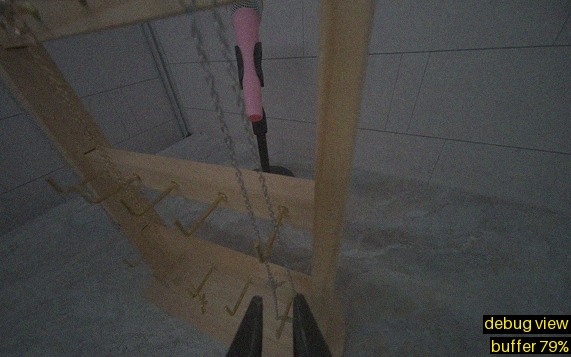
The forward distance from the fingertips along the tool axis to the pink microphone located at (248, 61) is 0.24 m.
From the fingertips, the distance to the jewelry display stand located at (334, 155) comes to 0.07 m.
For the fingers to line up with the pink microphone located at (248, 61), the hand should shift 0.04 m left.
